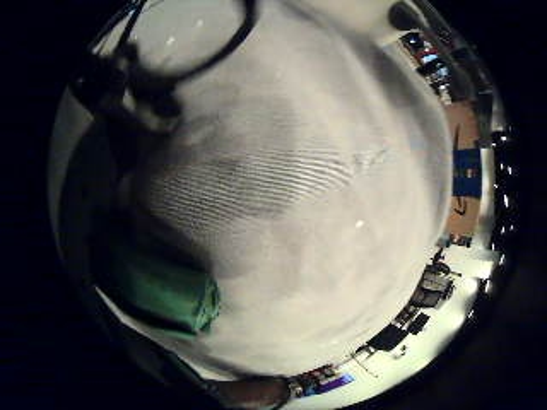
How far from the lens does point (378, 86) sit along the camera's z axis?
12.0 centimetres
